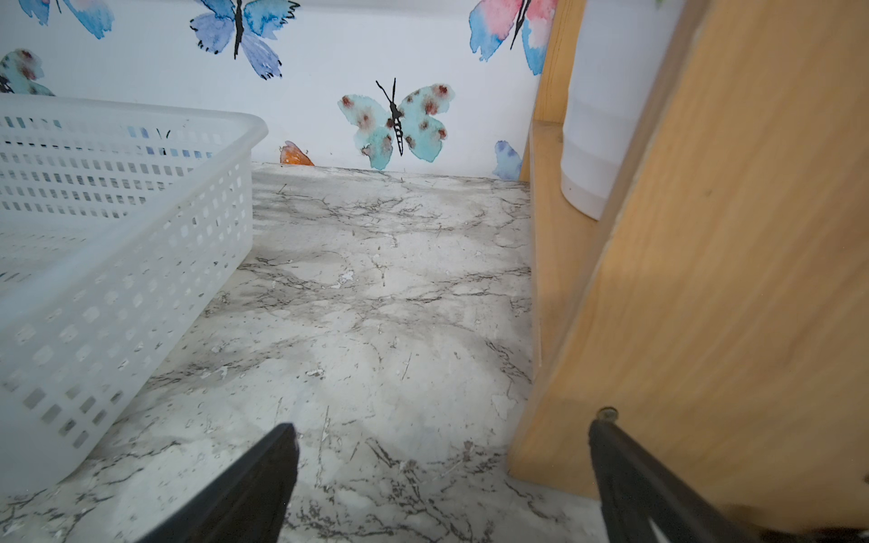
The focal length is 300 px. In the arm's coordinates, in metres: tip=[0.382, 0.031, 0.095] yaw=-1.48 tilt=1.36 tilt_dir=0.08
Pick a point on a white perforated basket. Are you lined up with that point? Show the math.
White perforated basket: pixel (128, 231)
Spot straight below the gripper: (427, 528)
Error right in the picture ≈ -0.141 m
Error up in the picture ≈ 0.072 m
Picture right, in the arm's axes = (cos(yaw), sin(yaw)) = (cos(-1.48), sin(-1.48)) = (0.091, -0.996)
Picture up, in the arm's axes = (-sin(yaw), cos(yaw)) = (0.996, 0.091)
Move = error right × picture right + error up × picture up = -0.141 × (0.091, -0.996) + 0.072 × (0.996, 0.091) = (0.059, 0.147) m
New position = tip + move = (0.382, 0.031) + (0.059, 0.147) = (0.441, 0.178) m
Distance to move = √(0.059² + 0.147²) = 0.158 m
Lined up (within 0.02 m)? 0.158 ≥ 0.02, so no
